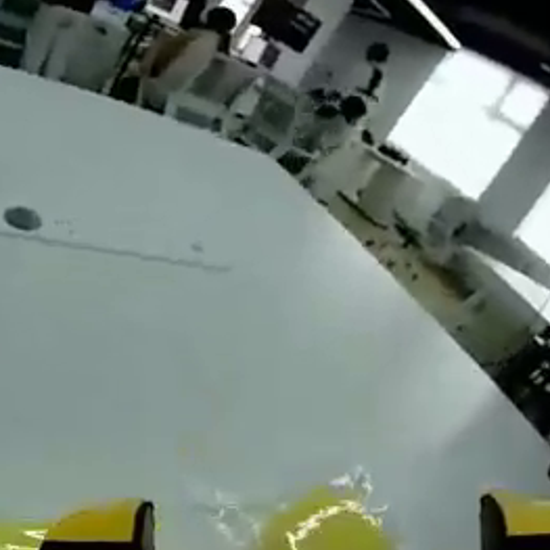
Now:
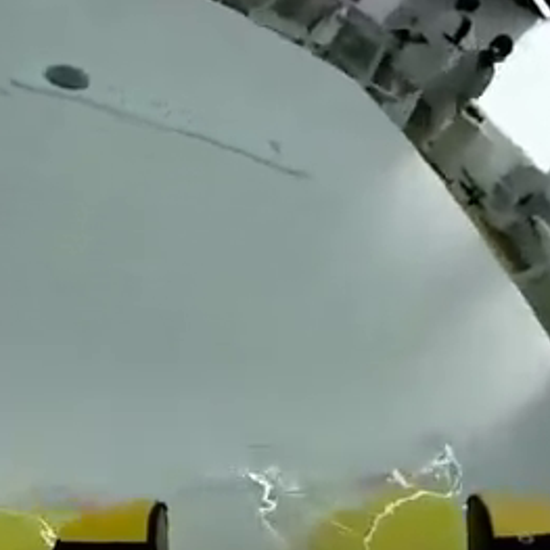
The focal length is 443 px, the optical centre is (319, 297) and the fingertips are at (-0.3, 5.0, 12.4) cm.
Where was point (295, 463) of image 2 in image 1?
[244, 488]
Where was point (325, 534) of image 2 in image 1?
[272, 536]
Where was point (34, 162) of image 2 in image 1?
[13, 297]
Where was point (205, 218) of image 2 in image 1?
[151, 322]
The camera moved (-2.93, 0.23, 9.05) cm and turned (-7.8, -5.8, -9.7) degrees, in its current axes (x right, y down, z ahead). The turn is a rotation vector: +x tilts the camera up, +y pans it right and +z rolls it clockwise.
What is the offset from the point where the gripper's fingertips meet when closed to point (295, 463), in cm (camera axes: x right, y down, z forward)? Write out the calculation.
In image 1: (244, 488)
Lens distortion: too large to triangulate
Depth by eye ~ 20.5 cm
Right of the camera ~ -1.2 cm
Down from the camera ~ 8.1 cm
From the fingertips = (right, down, depth) - fingertips = (-1.2, 8.1, 20.5) - (-0.3, 5.0, 12.4) = (-0.9, 3.1, 8.1) cm
Would the fingertips close on that exact spot? no
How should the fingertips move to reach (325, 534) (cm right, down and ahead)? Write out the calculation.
In image 1: (272, 536)
Lens distortion: too large to triangulate
Depth by eye ~ 18.7 cm
Right of the camera ~ 0.3 cm
Down from the camera ~ 11.1 cm
From the fingertips = (right, down, depth) - fingertips = (0.3, 11.1, 18.7) - (-0.3, 5.0, 12.4) = (0.6, 6.1, 6.3) cm
Would the fingertips close on that exact spot? no
